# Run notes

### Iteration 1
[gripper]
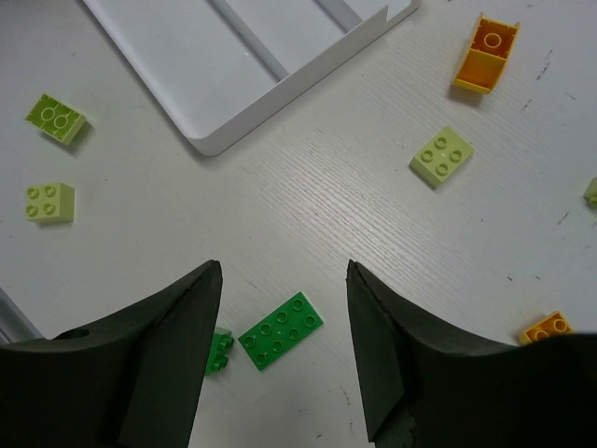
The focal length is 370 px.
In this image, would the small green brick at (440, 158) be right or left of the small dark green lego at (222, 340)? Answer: right
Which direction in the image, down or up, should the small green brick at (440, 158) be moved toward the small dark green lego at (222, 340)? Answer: down

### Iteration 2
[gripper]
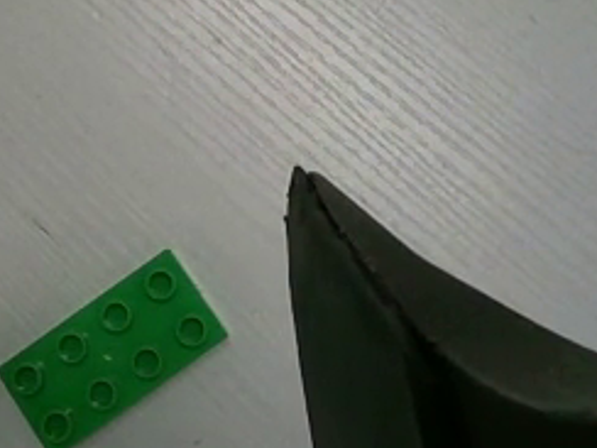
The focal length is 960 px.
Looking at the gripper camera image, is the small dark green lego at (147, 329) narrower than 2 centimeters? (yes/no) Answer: No
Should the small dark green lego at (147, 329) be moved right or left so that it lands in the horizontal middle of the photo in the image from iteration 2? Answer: right
